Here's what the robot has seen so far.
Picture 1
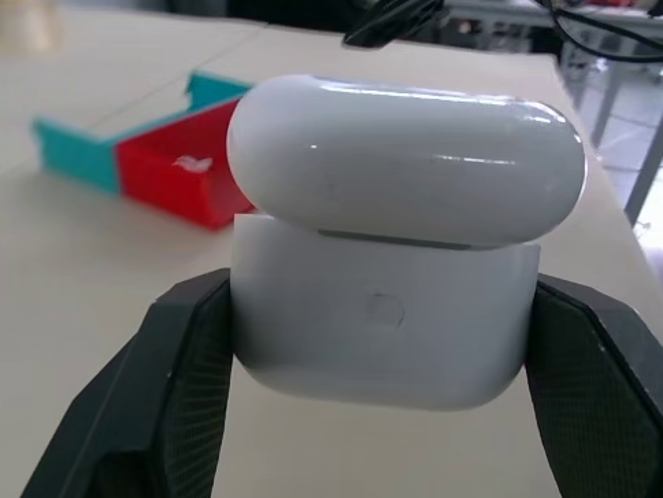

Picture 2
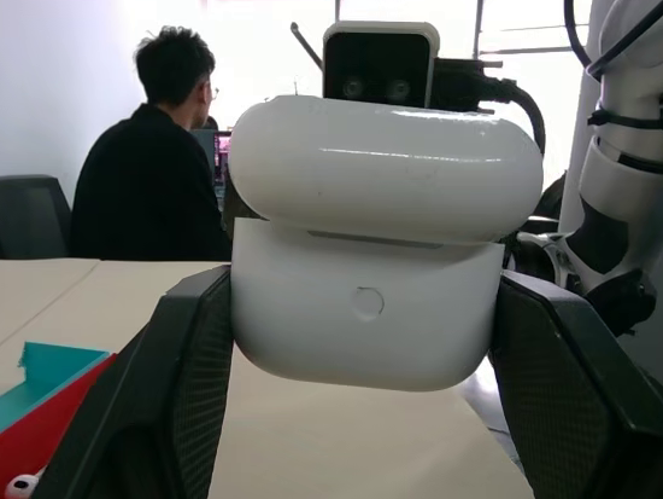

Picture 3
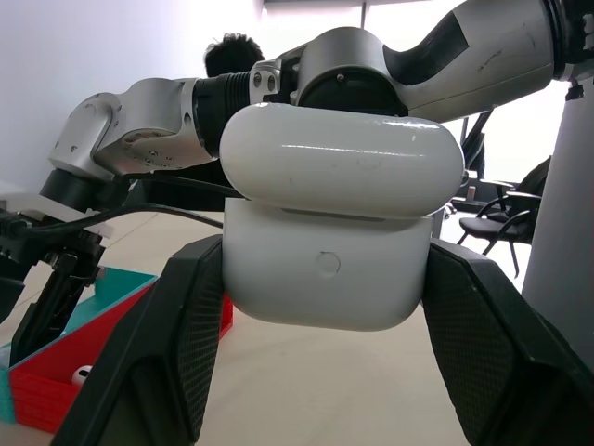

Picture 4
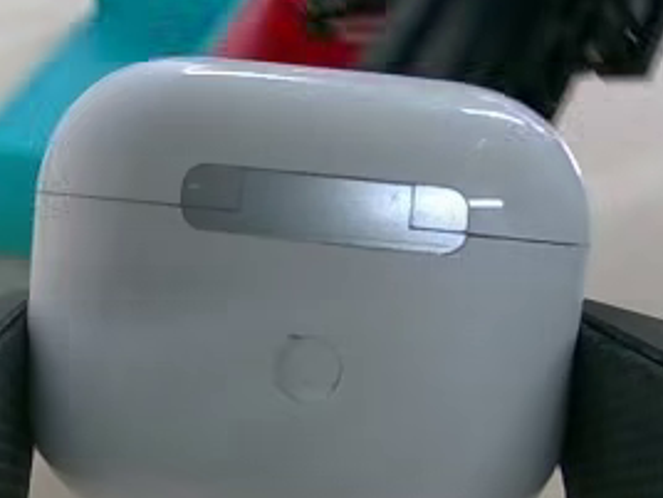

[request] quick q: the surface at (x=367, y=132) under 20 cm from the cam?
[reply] yes
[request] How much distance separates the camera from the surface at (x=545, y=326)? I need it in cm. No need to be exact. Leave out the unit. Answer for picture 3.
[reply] 6
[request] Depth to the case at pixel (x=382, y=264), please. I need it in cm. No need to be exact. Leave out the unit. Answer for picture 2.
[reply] 9
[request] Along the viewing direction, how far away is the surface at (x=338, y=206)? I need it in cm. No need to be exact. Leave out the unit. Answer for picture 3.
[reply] 8
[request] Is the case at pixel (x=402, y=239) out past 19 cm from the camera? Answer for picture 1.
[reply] no
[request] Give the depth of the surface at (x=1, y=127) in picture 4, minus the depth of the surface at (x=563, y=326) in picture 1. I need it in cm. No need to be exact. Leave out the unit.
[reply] 28
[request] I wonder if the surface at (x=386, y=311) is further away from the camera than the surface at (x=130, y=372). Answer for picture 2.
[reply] yes
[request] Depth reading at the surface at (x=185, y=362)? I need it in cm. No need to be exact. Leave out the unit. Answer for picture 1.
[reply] 7
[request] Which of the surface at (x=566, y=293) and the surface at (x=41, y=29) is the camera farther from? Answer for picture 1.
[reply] surface at (x=41, y=29)
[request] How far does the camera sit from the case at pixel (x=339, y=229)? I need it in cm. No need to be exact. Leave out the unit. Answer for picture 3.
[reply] 8
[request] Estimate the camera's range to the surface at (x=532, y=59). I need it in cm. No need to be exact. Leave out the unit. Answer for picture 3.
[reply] 20
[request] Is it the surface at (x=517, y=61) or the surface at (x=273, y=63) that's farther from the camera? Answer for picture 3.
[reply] surface at (x=273, y=63)
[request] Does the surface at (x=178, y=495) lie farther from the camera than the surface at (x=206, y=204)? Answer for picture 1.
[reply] no
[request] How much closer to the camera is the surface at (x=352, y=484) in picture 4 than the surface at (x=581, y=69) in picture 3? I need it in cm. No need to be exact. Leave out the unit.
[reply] 11
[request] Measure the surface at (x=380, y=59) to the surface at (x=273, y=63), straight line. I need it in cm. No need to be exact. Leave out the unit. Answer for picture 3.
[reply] 8
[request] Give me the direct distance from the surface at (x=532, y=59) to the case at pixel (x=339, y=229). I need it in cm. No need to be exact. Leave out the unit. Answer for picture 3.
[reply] 19
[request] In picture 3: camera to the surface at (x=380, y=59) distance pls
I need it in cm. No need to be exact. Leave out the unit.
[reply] 22
